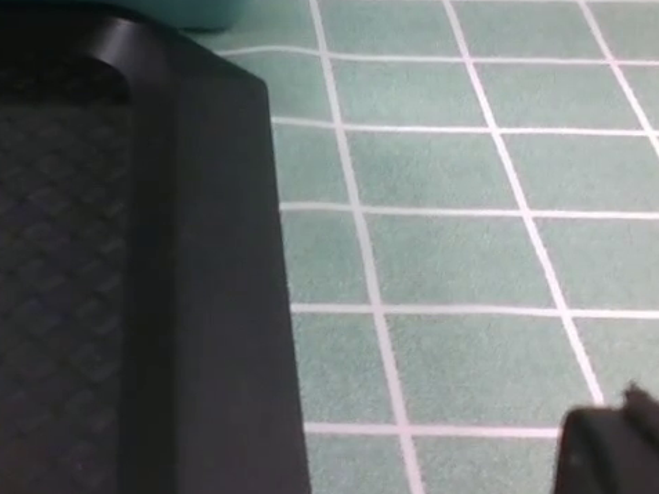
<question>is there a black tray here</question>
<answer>Yes.</answer>
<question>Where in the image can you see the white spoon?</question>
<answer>White spoon not found.</answer>
